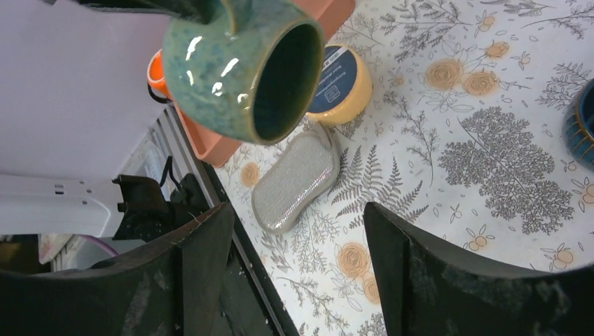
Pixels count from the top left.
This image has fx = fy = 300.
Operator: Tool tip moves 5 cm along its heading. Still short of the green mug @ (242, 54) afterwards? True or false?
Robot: True
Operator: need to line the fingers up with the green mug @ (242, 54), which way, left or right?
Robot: Left
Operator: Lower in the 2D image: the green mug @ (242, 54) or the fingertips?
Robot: The fingertips
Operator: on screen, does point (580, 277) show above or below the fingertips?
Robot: Below
